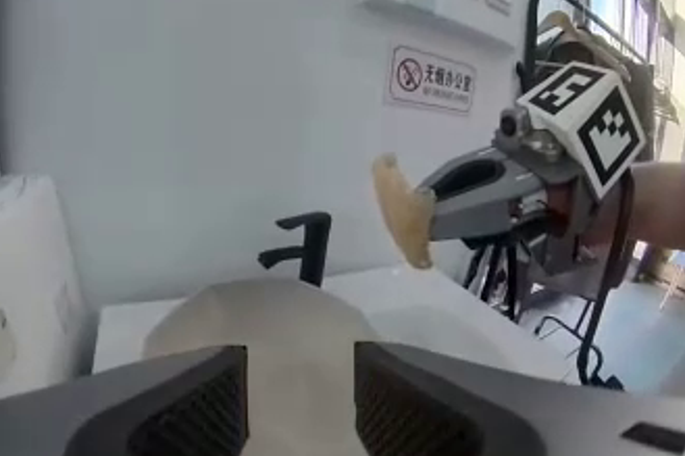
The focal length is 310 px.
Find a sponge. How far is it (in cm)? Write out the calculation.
Location: (404, 211)
Opposite edges: (383, 220), (433, 200)
Size in pixels = √((433 − 383)² + (220 − 200)²) = 54 px
True size ≈ 3.9 cm
Depth = focal length × true size / size in pixels = 310 × 3.9 / 54 = 22.4 cm
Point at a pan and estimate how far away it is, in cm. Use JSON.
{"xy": [257, 317], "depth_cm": 45.9}
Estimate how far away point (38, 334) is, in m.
0.301
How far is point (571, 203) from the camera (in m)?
0.180
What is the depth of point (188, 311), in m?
0.433
